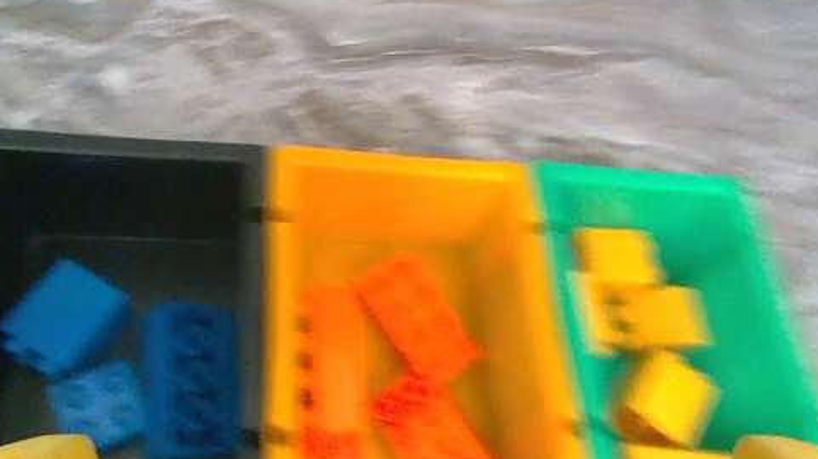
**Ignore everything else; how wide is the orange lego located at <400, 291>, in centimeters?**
around 3.5 cm

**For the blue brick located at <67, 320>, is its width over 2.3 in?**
nope

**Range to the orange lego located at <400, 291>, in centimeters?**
around 33.4 cm

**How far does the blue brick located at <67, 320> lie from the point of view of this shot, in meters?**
around 0.279 m

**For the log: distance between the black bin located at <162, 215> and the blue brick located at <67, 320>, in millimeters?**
around 64 mm

